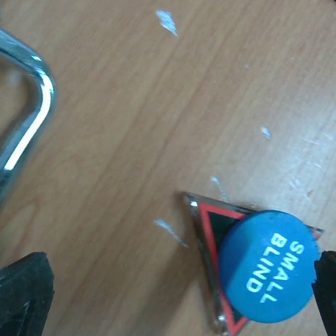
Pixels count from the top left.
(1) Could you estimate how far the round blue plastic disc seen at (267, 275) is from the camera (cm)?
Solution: 12.0 centimeters
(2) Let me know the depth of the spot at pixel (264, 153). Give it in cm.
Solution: 13.7 centimeters
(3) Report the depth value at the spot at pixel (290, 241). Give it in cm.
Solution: 12.2 centimeters
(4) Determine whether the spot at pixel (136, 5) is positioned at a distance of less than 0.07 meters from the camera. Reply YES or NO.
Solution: NO
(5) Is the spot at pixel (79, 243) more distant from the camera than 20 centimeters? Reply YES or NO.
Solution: NO
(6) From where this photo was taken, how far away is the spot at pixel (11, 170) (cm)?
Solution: 11.0 centimeters
